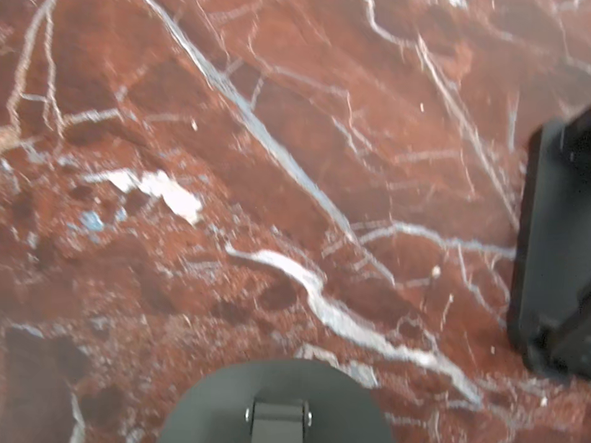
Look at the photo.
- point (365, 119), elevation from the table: 0.000 m.
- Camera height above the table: 0.178 m.
